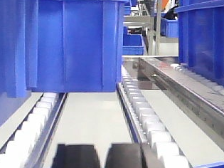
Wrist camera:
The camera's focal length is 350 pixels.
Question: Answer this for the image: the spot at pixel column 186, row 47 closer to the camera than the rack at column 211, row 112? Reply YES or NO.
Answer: NO.

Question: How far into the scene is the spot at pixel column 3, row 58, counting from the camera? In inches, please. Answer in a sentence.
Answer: The distance from the camera to the spot at pixel column 3, row 58 is 14.3 inches.

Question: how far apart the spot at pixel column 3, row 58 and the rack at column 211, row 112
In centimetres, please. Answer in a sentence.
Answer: Taking depth into account, the spot at pixel column 3, row 58 and the rack at column 211, row 112 are 33.1 centimetres apart.

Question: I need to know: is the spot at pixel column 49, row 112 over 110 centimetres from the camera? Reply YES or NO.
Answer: NO.

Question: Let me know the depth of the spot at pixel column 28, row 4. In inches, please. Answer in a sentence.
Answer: Relative to the camera, the spot at pixel column 28, row 4 sits at a depth of 18.0 inches.

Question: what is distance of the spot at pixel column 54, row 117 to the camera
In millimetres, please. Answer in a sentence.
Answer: Looking through the camera, the spot at pixel column 54, row 117 is about 500 millimetres away.

